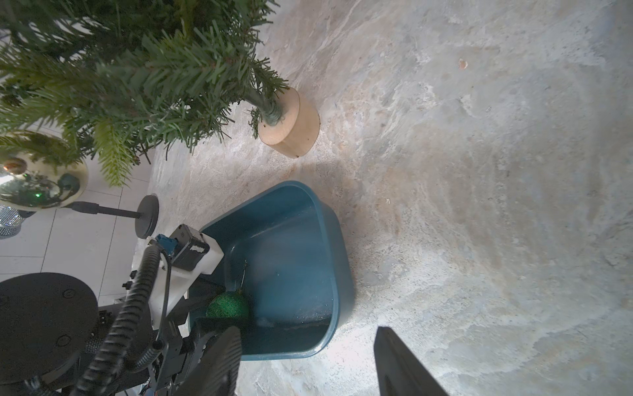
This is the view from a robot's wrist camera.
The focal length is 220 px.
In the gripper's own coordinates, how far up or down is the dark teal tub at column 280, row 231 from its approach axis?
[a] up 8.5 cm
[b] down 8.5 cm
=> [b] down 8.5 cm
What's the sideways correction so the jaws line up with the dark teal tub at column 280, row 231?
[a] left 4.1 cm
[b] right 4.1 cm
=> [a] left 4.1 cm
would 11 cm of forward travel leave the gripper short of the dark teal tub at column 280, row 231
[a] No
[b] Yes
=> [b] Yes
